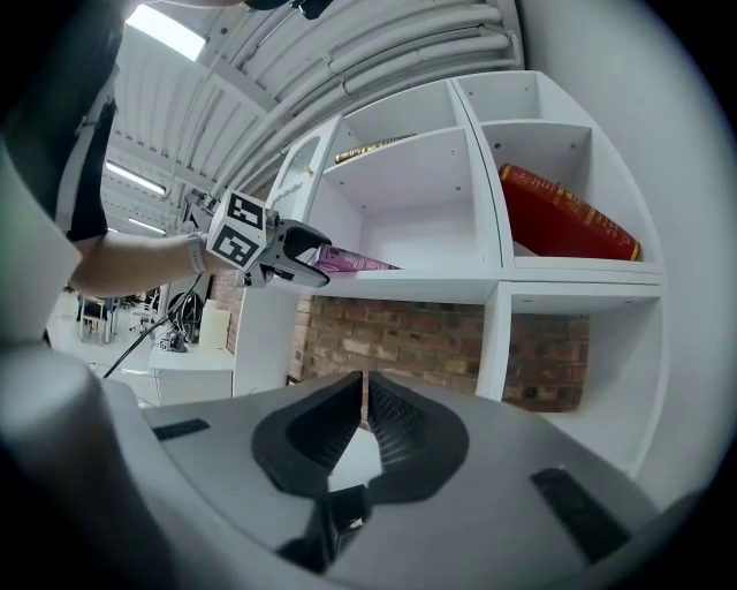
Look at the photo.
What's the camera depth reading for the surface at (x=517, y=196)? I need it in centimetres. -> 23.0
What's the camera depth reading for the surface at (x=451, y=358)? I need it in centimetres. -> 45.7
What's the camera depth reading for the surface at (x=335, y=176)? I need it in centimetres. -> 45.6
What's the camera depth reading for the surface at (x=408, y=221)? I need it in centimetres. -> 54.8
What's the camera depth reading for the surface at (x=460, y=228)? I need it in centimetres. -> 45.6
